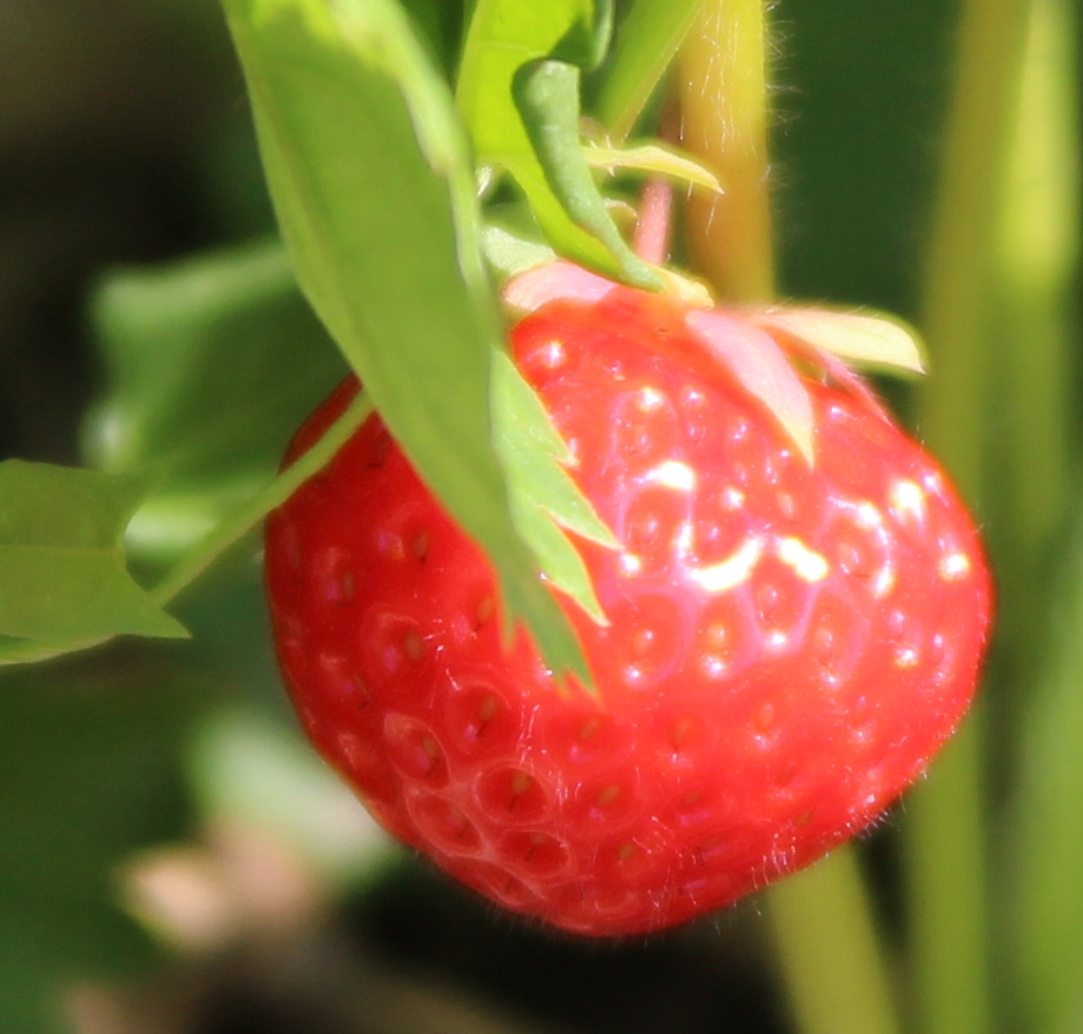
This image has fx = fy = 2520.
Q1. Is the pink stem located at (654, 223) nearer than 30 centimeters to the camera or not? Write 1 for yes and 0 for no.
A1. 1

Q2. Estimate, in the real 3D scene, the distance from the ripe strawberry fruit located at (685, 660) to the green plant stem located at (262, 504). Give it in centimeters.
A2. 1.9

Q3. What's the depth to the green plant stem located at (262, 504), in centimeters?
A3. 9.8

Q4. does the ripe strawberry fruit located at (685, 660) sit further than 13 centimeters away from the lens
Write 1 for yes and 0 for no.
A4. 0

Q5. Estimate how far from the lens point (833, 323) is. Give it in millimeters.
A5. 112

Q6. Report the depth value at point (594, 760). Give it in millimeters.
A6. 105

